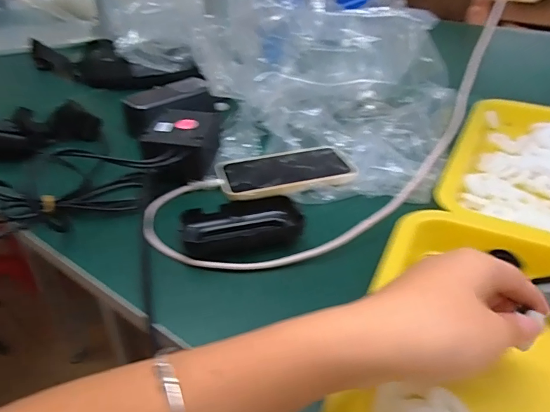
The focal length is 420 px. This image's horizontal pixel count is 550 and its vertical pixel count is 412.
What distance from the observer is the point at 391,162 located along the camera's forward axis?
46.8 centimetres

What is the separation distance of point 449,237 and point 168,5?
0.596 metres

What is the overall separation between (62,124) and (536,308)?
1.727 ft

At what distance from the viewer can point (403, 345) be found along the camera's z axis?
7.14 inches

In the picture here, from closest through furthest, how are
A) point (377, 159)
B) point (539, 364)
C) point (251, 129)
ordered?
point (539, 364), point (377, 159), point (251, 129)

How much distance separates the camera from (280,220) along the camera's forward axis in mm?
401

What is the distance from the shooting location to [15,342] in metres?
1.133

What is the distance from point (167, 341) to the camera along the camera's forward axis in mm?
292

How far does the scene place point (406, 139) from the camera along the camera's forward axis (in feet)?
1.593

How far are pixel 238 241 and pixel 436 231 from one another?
168mm

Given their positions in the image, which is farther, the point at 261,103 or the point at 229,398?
the point at 261,103

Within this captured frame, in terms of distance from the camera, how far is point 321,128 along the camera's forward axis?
53.2 cm

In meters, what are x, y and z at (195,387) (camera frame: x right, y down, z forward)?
(-0.032, 0.072, 0.164)

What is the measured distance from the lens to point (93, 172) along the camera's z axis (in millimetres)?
468

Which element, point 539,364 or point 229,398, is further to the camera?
point 539,364

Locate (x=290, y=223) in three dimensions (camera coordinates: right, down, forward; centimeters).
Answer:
(1.5, 1.7, 40.0)

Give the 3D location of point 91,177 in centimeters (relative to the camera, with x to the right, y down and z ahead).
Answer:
(-20.7, -3.2, 46.0)

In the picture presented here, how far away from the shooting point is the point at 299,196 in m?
0.420

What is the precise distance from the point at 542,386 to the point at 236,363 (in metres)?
0.211

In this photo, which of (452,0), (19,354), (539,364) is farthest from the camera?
(452,0)

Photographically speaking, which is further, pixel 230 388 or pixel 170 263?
pixel 170 263

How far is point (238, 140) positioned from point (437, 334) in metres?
0.380

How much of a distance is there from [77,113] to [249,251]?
0.315 metres
